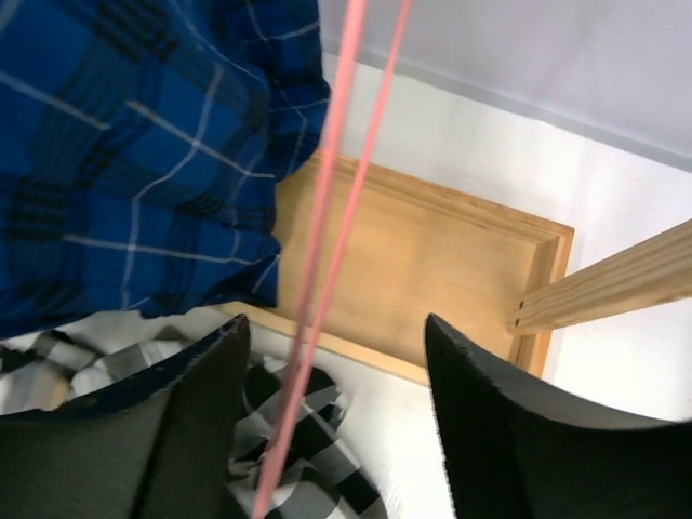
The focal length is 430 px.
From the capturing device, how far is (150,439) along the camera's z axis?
0.071m

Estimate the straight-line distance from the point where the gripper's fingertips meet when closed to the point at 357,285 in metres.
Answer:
0.395

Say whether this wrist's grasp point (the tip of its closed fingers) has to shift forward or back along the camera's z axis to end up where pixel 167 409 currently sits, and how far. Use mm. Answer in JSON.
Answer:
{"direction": "back", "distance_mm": 72}

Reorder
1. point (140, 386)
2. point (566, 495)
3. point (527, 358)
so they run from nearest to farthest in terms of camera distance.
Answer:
point (566, 495) < point (140, 386) < point (527, 358)

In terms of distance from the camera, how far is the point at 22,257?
0.217 m

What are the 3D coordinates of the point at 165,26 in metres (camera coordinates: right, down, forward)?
(-0.111, -0.146, 0.259)

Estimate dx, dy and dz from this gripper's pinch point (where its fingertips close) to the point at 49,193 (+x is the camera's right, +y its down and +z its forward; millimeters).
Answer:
(-157, -58, 77)

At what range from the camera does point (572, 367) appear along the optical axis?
52.3 centimetres

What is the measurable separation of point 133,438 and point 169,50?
0.267 m

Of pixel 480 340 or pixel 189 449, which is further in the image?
pixel 480 340

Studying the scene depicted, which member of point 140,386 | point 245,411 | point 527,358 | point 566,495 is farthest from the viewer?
point 527,358

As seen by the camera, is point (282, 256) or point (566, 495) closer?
point (566, 495)

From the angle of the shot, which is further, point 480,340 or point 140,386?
point 480,340

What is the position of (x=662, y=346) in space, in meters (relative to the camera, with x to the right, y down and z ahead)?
(0.401, 0.106, 0.531)

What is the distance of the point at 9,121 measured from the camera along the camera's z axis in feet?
0.631

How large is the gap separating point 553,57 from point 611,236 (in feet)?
0.821

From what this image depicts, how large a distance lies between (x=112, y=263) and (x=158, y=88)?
0.412ft

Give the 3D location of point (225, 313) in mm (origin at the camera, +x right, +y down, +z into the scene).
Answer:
(-140, 58, 491)

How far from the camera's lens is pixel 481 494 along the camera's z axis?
89 mm

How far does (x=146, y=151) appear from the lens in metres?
0.280

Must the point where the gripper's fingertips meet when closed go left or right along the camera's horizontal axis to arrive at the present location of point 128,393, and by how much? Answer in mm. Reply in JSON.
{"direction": "left", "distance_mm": 38}

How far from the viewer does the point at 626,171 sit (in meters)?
0.600

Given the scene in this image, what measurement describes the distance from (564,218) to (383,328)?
295 mm

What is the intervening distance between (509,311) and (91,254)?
1.509 ft

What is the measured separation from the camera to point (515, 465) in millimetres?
72

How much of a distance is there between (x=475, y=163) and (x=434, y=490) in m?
0.427

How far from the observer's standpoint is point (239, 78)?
34.2 cm
